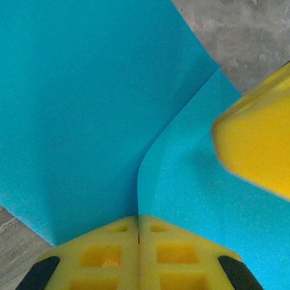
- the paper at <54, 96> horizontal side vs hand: Left.
